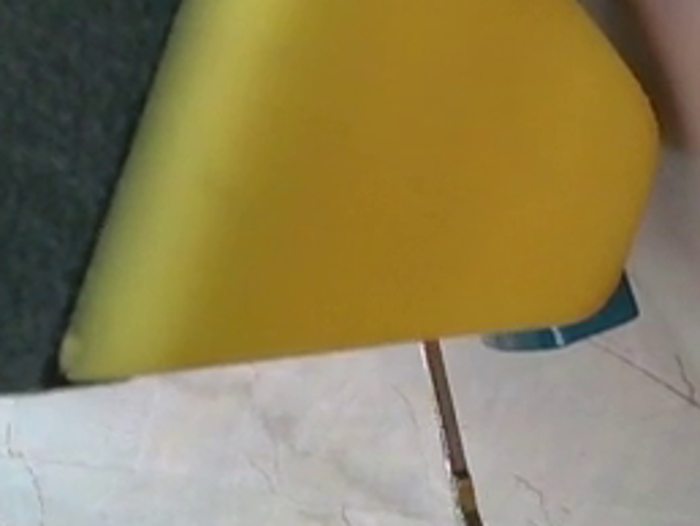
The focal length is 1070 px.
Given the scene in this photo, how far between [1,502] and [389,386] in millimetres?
80

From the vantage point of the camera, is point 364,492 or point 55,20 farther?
point 364,492

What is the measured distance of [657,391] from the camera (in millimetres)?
163

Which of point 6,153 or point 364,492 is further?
point 364,492

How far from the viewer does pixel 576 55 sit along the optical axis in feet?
0.21

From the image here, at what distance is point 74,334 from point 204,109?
0.01 meters

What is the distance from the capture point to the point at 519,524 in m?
0.17

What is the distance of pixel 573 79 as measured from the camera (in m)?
0.07

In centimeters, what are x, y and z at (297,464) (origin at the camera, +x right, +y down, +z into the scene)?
(-0.9, 3.4, 18.6)

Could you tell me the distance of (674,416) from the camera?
6.32 inches

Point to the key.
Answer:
[457, 446]

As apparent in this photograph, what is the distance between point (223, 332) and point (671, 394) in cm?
12.4

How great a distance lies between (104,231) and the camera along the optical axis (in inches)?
2.01

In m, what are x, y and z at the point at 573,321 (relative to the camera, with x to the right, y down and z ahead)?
(0.016, 0.004, 0.073)

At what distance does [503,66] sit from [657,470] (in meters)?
0.11

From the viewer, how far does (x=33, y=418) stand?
214 millimetres

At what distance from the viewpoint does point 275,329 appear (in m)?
0.05
